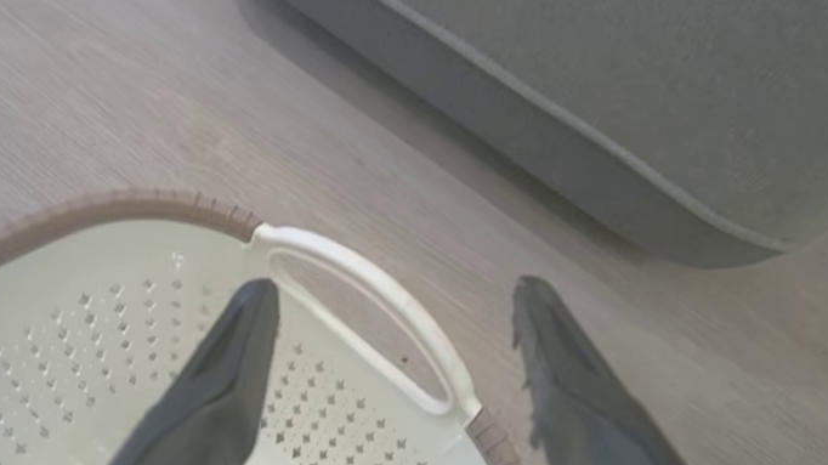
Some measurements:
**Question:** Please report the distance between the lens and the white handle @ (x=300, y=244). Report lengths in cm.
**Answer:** 24.4 centimeters.

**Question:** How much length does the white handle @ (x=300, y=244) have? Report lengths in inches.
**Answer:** Maybe 4.4 inches.

